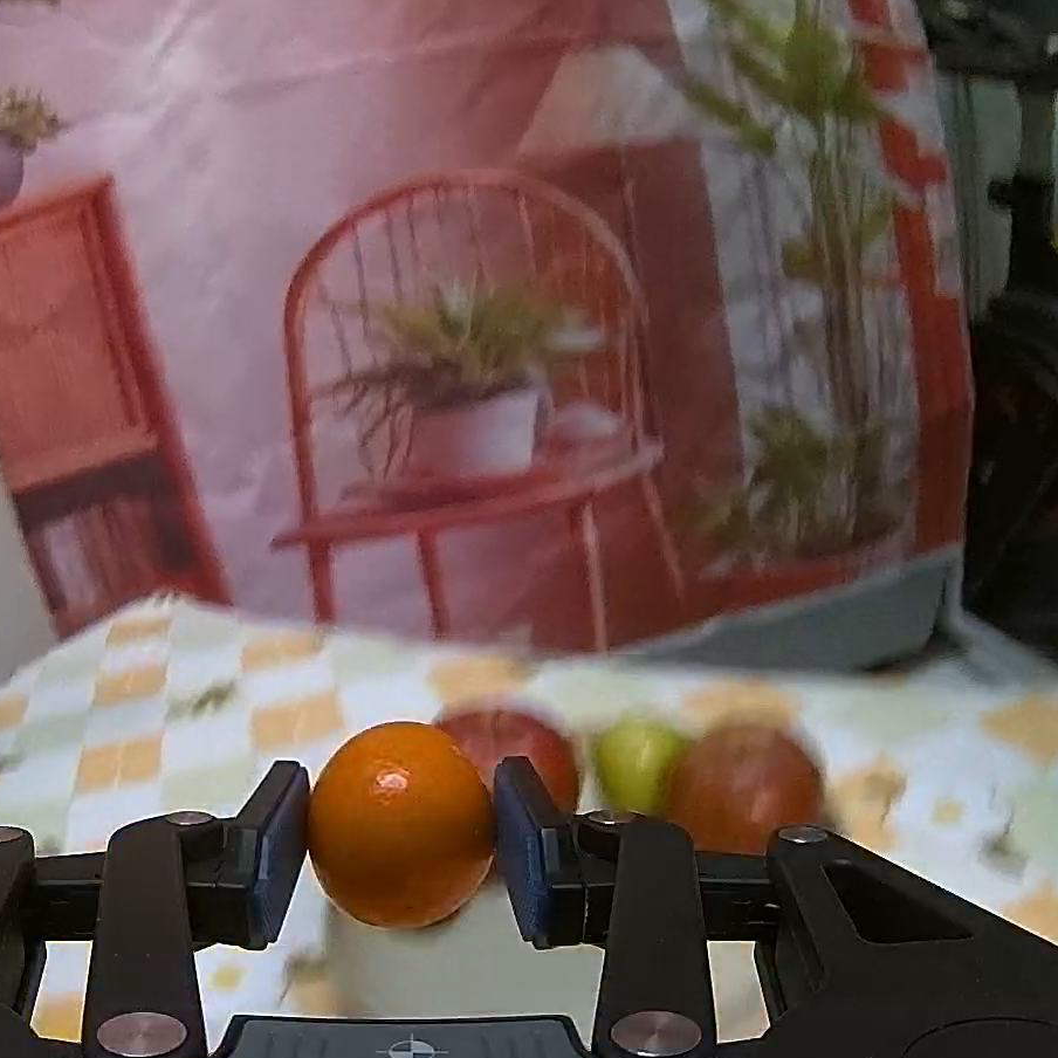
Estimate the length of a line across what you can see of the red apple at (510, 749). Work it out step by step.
True size ≈ 6.1 cm
Endpoints: (436, 723), (579, 773)
Apparent size = √((579 − 436)² + (773 − 723)²) = 151 px
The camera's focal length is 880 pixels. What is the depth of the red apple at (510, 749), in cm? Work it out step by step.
Depth = focal length × true size ÷ apparent size = 880 × 6.1 ÷ 151 = 35.5 cm
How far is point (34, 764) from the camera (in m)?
0.508
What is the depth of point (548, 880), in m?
0.099
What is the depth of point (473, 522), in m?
0.991
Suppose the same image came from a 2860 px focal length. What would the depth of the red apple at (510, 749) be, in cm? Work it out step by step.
Depth = focal length × true size ÷ apparent size = 2860 × 6.1 ÷ 151 = 115.5 cm
